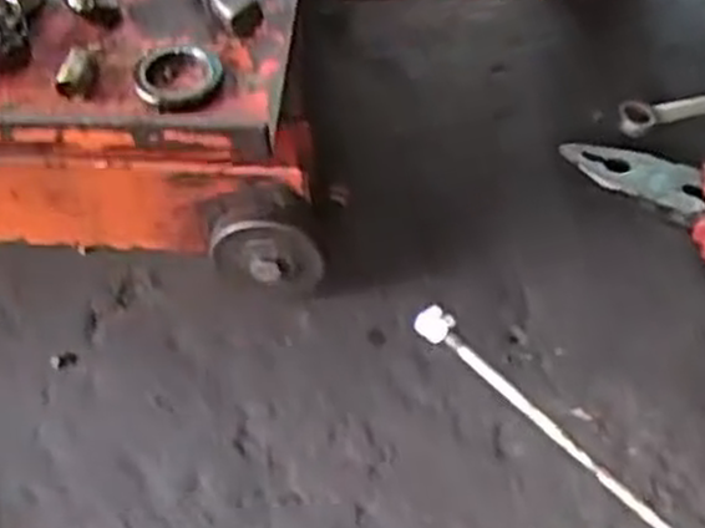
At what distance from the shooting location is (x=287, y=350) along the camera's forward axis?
0.43 meters

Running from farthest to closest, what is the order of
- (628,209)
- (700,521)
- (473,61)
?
1. (473,61)
2. (628,209)
3. (700,521)

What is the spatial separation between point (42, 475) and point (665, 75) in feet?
1.22

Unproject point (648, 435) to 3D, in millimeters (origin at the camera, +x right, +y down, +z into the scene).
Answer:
(119, 69, 411)

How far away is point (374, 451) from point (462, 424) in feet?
0.13

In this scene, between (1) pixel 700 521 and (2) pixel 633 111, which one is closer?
(1) pixel 700 521

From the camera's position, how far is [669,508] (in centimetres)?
38.8

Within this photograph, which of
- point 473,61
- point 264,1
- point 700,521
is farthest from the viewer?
point 473,61

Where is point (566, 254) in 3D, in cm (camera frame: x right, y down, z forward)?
(10.0, -0.5, 46.9)

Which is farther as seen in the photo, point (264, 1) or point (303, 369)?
point (303, 369)

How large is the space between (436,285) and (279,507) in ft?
0.41

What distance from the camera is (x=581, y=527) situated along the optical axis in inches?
15.25

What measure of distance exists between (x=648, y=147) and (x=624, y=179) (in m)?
0.03

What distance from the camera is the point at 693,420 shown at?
417 mm

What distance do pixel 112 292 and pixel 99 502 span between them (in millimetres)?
104

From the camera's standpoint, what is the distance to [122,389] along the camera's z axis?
0.43 metres

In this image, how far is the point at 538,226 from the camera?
479mm

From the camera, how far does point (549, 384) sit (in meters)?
0.43

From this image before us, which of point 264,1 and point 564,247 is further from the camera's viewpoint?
point 564,247

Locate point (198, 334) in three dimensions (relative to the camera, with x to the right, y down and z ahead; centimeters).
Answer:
(-6.8, 3.1, 44.1)

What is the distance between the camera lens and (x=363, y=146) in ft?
1.72

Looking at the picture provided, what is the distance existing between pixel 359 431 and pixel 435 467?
1.34 inches

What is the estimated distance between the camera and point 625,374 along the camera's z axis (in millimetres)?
431
